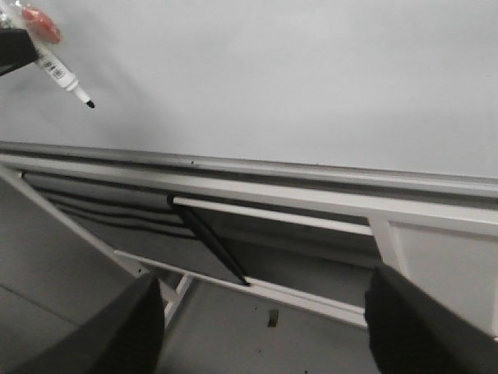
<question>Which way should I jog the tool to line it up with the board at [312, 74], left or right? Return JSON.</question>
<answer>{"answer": "right"}</answer>
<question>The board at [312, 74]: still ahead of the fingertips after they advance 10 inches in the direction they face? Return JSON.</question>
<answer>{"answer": false}</answer>
